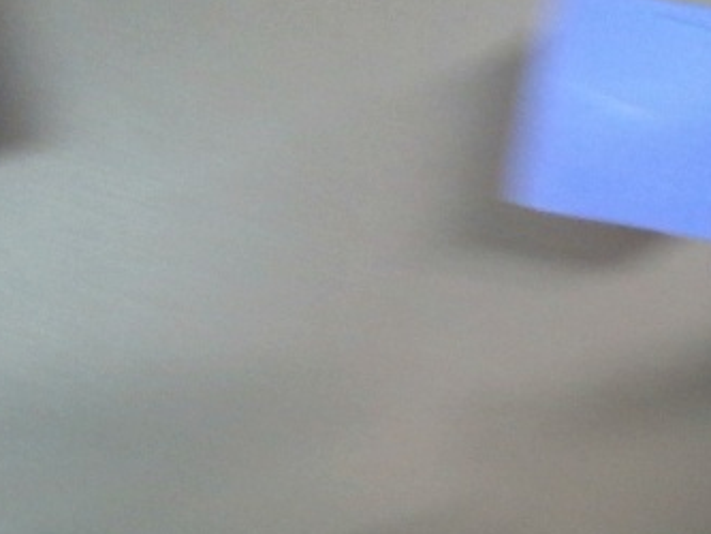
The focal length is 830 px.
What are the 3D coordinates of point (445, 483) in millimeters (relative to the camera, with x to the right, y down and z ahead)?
(32, 77, 289)

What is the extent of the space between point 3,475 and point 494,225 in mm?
199

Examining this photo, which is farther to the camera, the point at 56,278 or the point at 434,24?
the point at 56,278

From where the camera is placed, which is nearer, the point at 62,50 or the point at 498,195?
the point at 498,195

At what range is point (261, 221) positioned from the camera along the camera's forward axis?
0.290 meters

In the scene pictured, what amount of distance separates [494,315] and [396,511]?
80mm

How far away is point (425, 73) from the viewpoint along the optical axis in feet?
0.903

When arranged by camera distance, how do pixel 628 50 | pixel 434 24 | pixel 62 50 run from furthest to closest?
pixel 62 50 → pixel 434 24 → pixel 628 50

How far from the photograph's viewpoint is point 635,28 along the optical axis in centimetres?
20.9

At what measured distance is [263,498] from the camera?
11.88 inches

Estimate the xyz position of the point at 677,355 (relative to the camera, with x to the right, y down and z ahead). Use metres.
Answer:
(0.110, 0.030, 0.270)

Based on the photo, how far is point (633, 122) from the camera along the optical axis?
21.1 centimetres

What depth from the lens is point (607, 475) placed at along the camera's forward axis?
27.9 centimetres

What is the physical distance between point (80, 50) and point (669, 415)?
0.767ft

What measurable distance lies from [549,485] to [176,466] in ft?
0.439

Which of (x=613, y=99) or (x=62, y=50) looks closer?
(x=613, y=99)

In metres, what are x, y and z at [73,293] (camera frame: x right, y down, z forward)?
(-0.096, 0.010, 0.305)

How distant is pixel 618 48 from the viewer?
0.210 meters

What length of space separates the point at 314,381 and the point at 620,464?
11.1 centimetres

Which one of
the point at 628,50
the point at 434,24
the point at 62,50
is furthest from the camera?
the point at 62,50

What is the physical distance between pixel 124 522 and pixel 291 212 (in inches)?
5.10

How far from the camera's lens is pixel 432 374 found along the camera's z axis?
286mm

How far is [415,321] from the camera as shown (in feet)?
0.934
